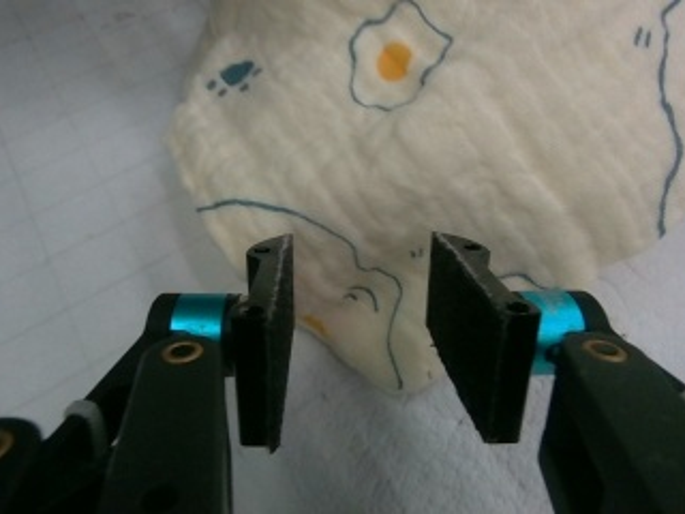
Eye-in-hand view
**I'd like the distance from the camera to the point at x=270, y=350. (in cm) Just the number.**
7.2

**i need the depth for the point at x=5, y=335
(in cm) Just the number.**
12.2

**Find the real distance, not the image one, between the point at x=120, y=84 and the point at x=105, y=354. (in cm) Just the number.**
10.9

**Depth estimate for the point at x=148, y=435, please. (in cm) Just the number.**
5.2

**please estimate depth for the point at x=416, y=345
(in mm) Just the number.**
106

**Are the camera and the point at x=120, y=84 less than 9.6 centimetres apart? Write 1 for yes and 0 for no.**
0

